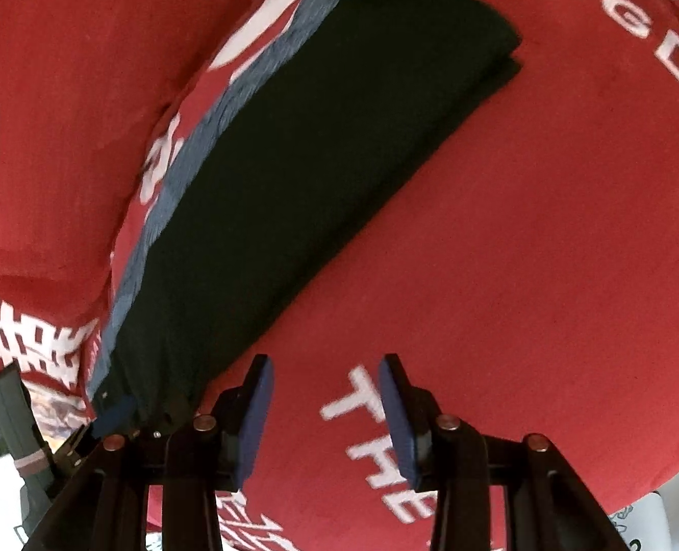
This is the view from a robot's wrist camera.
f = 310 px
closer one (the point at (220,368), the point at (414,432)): The point at (414,432).
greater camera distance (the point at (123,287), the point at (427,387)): The point at (123,287).
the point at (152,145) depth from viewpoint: 30.8cm.
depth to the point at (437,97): 12.4cm.
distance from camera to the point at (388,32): 12.9cm.
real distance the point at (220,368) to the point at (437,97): 22.0cm.
